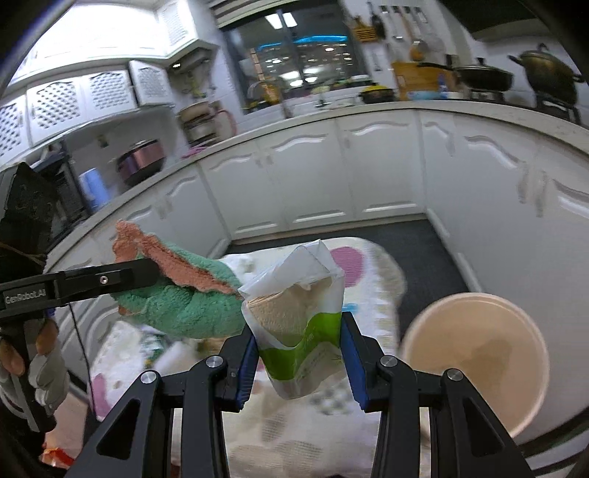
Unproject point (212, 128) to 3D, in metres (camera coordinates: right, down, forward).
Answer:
(-0.691, -1.090, 1.544)

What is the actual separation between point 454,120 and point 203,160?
4.564 feet

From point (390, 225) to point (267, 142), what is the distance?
902 mm

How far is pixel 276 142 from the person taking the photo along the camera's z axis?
1163 millimetres

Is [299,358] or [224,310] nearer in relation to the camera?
[299,358]

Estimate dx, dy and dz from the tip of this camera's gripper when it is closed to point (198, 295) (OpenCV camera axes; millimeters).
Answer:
(-69, -13, 17)

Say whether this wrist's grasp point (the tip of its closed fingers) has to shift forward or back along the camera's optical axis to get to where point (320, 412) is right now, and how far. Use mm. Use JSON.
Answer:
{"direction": "forward", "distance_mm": 63}

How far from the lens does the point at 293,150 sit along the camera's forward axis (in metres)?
1.178

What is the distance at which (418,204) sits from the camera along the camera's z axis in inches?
48.64

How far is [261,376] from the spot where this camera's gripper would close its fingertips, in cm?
16.1

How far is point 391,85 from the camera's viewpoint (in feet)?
3.827

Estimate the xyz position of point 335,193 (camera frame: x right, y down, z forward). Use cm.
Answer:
(23.5, -40.9, 130.4)

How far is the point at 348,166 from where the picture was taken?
118.4 centimetres

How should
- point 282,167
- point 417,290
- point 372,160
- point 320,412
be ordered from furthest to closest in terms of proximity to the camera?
point 282,167
point 372,160
point 417,290
point 320,412

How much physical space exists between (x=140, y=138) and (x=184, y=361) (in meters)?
1.740

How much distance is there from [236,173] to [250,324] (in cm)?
139.9

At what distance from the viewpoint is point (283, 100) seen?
1394 mm

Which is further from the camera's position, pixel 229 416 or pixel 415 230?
pixel 415 230

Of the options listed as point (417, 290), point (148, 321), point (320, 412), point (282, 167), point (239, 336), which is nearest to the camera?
point (239, 336)

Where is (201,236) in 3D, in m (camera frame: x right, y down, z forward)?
(-0.590, -0.159, 1.330)

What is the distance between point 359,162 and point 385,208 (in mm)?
334

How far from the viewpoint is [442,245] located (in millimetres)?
1034

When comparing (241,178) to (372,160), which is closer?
(372,160)

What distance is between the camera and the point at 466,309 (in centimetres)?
31.5

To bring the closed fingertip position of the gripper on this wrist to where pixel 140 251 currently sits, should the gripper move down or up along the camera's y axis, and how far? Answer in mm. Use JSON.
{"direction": "up", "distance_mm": 43}

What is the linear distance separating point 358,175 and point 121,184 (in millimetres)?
1498

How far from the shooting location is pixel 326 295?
0.330 feet
